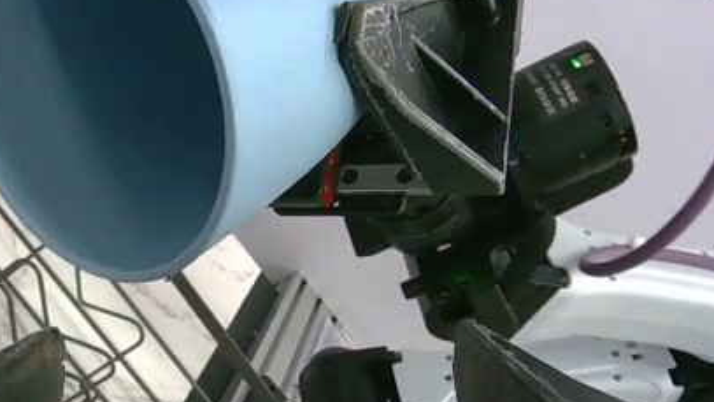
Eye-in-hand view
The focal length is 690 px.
**Question:** Within the frame, could more equal-width items be lined up side by side to the left of the light-blue cup than to its right?
(1) yes
(2) no
**Answer:** 2

**Question:** Where should a robot be, left or right of the light-blue cup, to pull it away from the side edge of the picture it's nearest?
(1) right
(2) left
**Answer:** 1

